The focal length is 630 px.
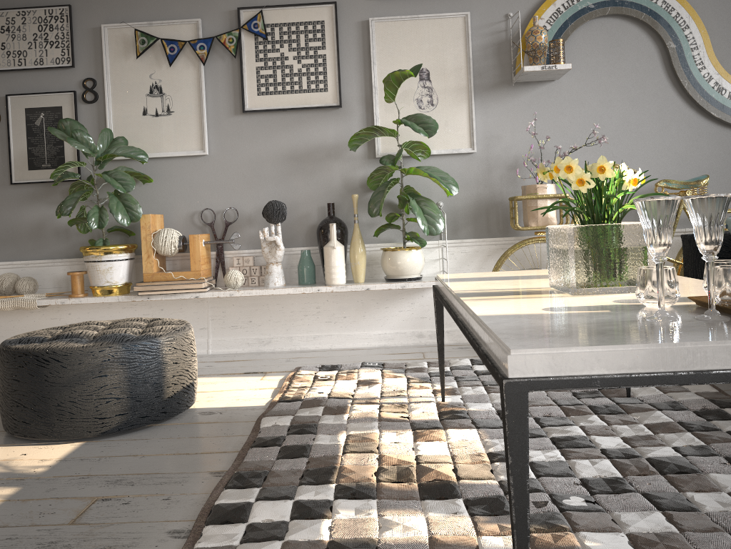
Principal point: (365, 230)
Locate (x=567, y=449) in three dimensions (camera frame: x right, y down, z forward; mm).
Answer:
(596, 643, 1859)

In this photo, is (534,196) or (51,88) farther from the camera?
(51,88)

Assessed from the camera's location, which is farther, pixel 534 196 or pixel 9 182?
pixel 9 182

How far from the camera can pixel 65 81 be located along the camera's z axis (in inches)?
147

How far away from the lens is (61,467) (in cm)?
197

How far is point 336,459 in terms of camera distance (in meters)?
1.86

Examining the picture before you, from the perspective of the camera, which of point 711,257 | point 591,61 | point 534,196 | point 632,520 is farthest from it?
point 591,61

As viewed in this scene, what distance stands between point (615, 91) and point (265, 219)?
215 centimetres

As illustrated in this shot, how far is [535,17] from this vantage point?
352cm

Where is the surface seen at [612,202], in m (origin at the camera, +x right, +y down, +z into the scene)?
(0.62, -0.07, 1.59)

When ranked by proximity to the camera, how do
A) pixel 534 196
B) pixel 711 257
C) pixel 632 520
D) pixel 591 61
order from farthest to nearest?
pixel 591 61, pixel 534 196, pixel 632 520, pixel 711 257

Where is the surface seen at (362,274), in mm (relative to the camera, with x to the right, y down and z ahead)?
(-18, 237, 3443)

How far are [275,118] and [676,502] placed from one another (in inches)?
112

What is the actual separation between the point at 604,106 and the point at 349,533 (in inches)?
117

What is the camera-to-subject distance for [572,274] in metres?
1.55

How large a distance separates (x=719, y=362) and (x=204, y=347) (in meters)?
3.16

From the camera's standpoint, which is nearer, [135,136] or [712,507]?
[712,507]

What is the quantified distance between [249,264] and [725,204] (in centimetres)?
281

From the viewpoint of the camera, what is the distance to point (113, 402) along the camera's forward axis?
7.28ft

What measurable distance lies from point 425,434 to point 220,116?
237cm

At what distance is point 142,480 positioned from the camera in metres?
1.84

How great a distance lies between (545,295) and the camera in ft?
5.26

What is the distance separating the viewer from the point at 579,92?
11.9 ft
